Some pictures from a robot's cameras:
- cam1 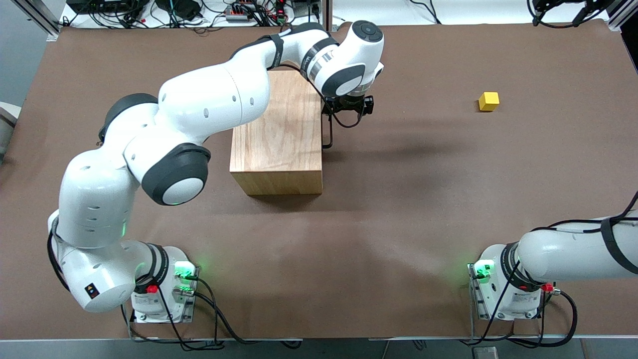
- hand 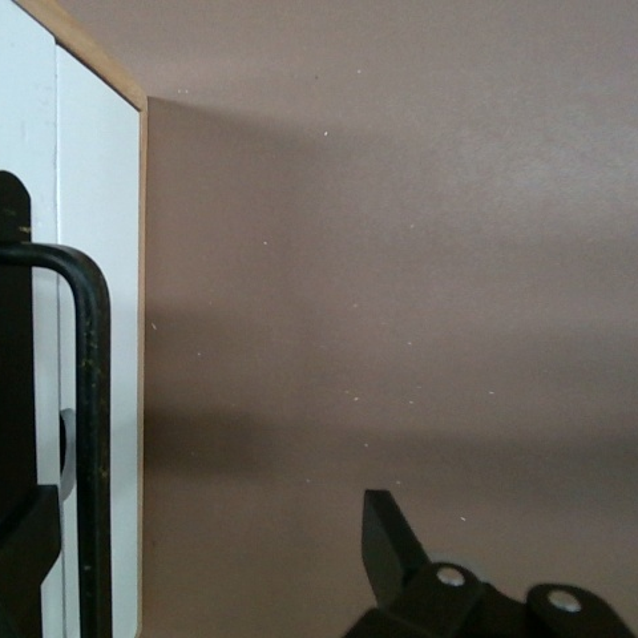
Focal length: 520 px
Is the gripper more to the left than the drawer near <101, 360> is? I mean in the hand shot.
No
